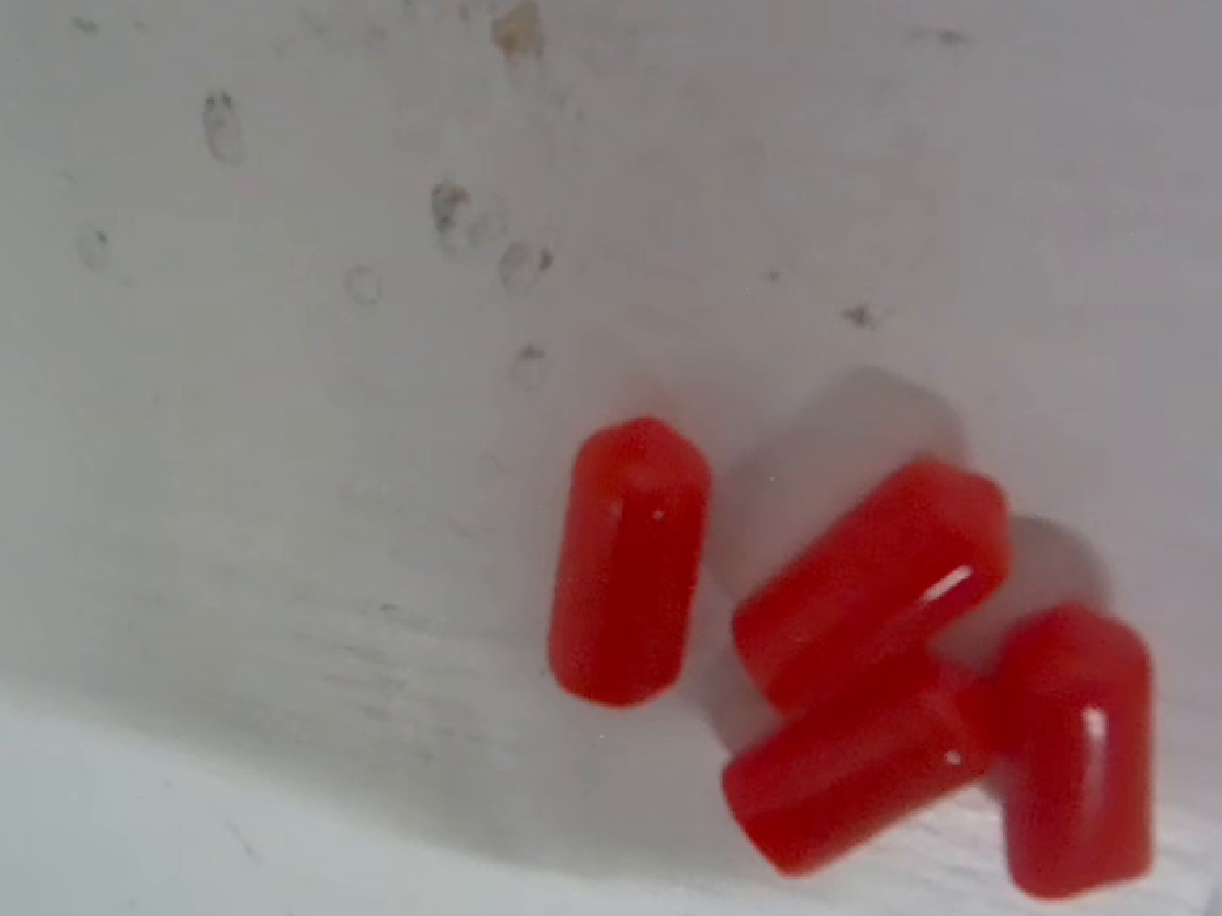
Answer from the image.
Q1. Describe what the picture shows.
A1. Four shiny red, capsule-shaped pieces lie toward the lower right of a pale, scuffed and spotted surface, three of them close together and one slightly apart.

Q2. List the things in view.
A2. Four red caps, a scuffed pale surface

Q3. What's the end-to-end length of the sleeves located at 871,575 (inches)? Answer in a sentence.
A3. I make the sleeves located at 871,575 about 1.0 inches.

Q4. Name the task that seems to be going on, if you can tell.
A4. Unclear; possibly picking up small parts

